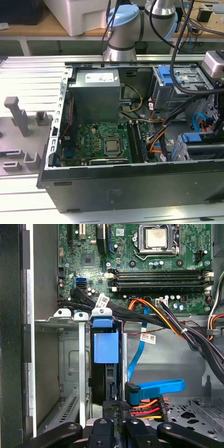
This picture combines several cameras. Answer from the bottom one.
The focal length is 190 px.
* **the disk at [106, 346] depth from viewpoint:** 0.16 meters
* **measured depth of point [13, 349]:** 0.14 meters
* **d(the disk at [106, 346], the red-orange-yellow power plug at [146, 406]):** 0.07 meters
